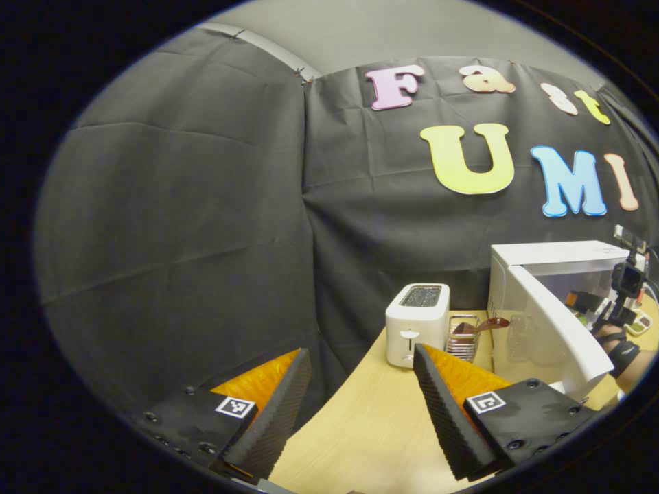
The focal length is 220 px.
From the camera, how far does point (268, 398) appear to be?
0.250ft

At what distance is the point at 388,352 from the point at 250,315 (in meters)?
0.42

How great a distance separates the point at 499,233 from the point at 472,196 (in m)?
0.18

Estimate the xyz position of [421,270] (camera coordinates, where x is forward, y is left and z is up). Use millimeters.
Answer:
(741, -330, -98)

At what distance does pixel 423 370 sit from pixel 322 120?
109.4 cm

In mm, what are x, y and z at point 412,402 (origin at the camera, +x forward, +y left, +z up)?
(306, -150, -350)

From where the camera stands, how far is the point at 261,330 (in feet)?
2.11

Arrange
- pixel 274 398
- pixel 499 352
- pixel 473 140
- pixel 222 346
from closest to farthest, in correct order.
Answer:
1. pixel 274 398
2. pixel 499 352
3. pixel 222 346
4. pixel 473 140

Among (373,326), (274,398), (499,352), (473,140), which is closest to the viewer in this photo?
(274,398)

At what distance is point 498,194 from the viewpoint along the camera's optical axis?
582mm

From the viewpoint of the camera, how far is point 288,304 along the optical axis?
75.6cm

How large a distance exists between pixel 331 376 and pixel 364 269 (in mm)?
658

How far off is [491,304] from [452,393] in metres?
0.64

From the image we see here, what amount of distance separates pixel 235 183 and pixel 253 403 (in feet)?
2.23

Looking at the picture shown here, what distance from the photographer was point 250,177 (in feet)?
2.19

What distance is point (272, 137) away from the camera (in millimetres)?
746

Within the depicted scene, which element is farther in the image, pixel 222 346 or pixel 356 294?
pixel 356 294

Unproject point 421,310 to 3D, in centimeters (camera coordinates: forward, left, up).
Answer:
(41.0, -18.9, -15.1)

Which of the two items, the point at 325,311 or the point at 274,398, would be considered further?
the point at 325,311

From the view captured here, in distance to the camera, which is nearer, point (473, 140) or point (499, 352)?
point (499, 352)

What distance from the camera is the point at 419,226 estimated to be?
2.391 ft

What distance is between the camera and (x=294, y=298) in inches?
30.77

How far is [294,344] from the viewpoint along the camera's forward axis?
2.441 ft
